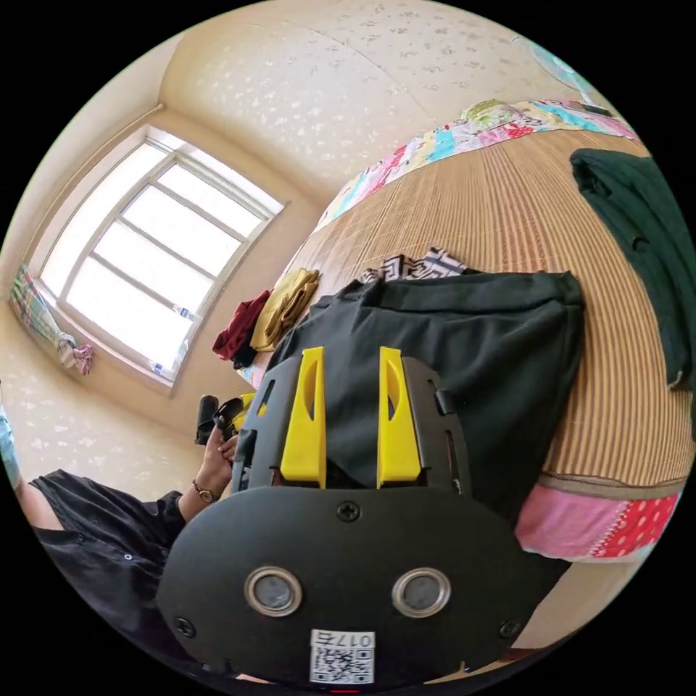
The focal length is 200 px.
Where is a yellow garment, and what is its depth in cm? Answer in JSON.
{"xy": [291, 296], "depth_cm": 69.6}
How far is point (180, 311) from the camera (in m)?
1.418
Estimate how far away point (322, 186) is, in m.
1.731
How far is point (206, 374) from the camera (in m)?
1.503
